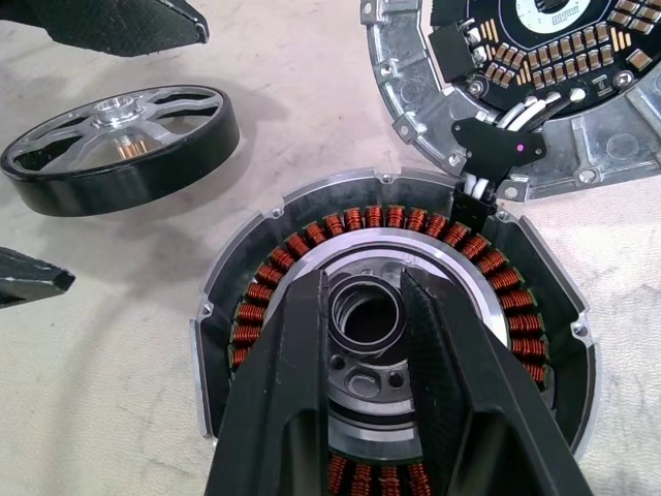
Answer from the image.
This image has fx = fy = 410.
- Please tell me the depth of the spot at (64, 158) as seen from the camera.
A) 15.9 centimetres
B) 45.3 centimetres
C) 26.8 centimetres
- A
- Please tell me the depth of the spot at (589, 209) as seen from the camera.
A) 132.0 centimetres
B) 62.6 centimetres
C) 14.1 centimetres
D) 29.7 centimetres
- C
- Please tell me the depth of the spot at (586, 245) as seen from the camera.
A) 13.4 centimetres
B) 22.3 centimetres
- A
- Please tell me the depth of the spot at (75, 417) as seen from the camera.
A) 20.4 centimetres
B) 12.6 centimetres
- B
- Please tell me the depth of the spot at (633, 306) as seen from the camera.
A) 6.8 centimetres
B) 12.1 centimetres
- B
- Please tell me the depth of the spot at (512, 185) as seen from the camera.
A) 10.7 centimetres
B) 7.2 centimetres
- A
